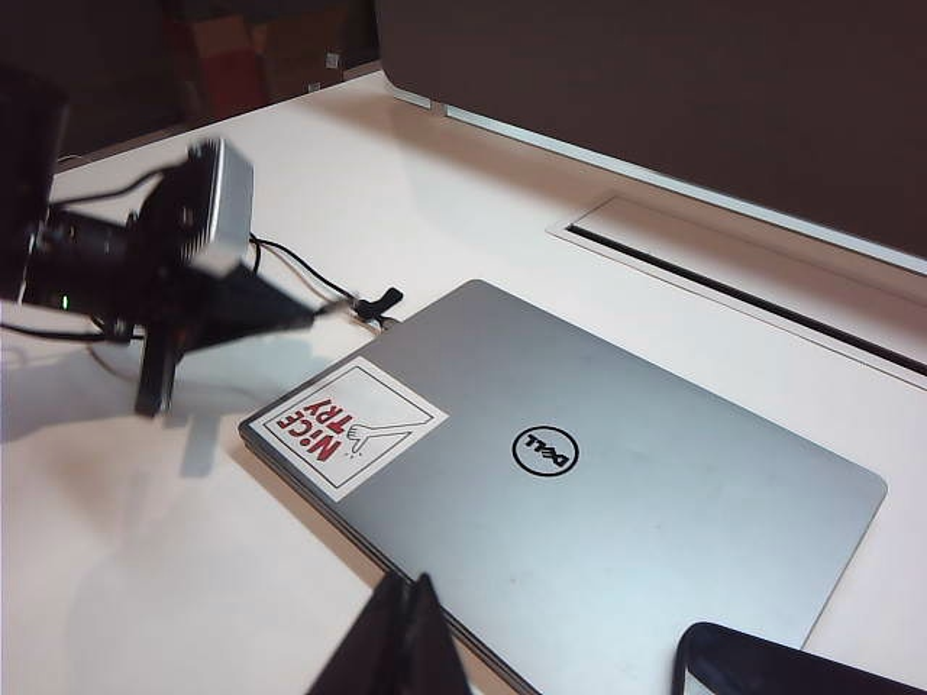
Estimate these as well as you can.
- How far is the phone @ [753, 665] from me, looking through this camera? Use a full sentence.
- Relative to the camera, the phone @ [753, 665] sits at a depth of 28.8 cm.
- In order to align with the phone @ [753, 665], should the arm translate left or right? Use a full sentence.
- The lateral correction needed for the phone @ [753, 665] is to the right.
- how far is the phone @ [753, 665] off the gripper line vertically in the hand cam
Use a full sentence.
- Relative to where the jaws point in the wrist view, the phone @ [753, 665] is 18.8 cm down.
